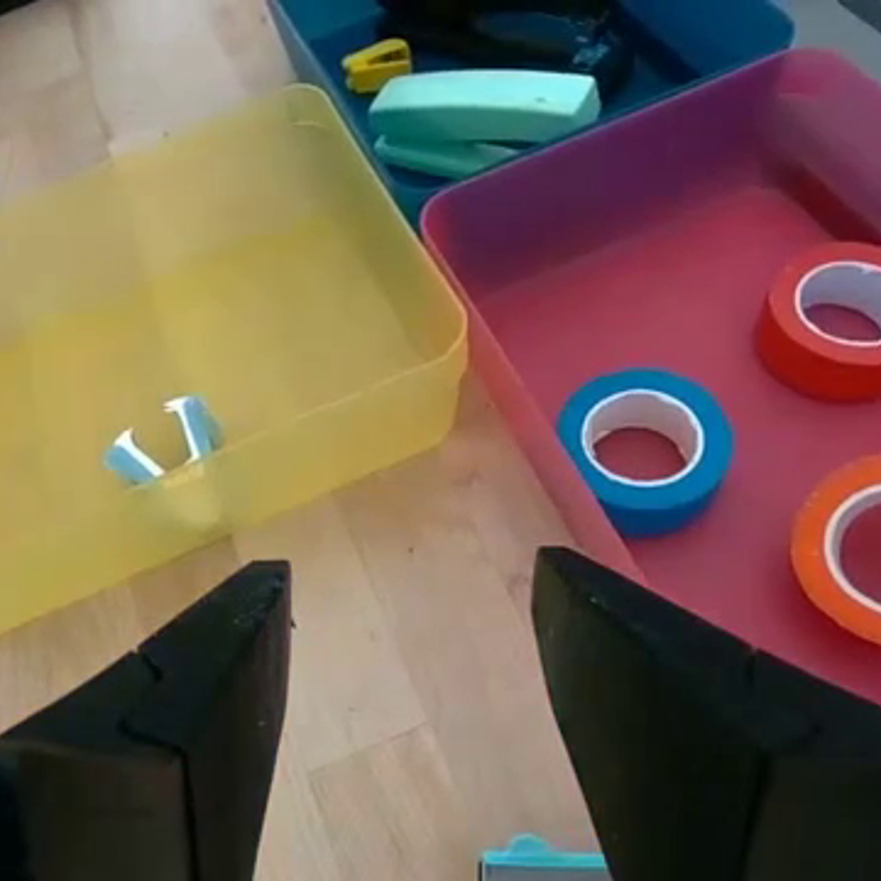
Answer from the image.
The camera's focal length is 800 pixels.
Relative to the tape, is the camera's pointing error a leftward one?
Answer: Yes.
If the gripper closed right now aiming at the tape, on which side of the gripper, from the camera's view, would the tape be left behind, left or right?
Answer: Right.
